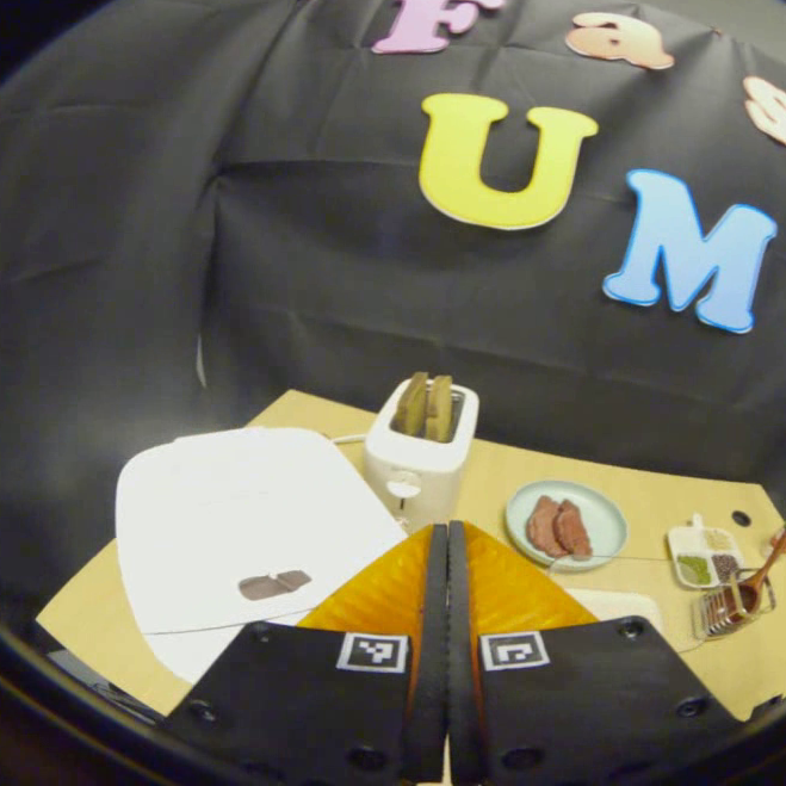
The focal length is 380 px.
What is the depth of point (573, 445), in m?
0.85
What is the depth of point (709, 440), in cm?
74.8
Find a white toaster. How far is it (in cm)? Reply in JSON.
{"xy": [416, 465], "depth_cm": 45.6}
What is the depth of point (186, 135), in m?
0.57
